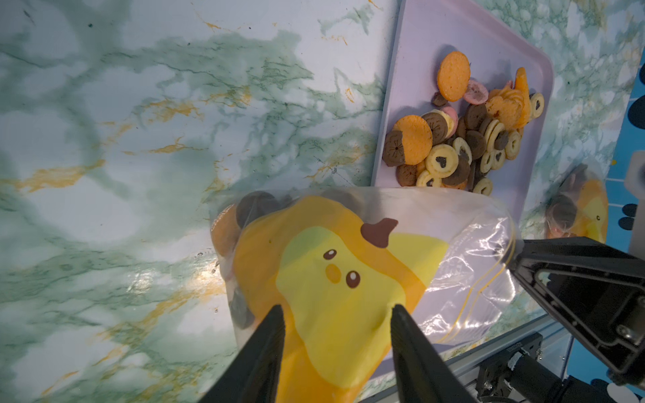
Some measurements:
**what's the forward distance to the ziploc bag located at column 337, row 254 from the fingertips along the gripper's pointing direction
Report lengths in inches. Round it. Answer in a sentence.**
The along-axis distance from the fingertips to the ziploc bag located at column 337, row 254 works out to 1 inch.

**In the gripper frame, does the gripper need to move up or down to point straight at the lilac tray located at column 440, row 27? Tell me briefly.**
Go up.

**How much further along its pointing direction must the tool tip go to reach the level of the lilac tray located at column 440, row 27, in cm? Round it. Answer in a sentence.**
For the fingertips to be even with the lilac tray located at column 440, row 27, the arm must advance 20 centimetres.

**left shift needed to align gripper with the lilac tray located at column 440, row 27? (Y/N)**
N.

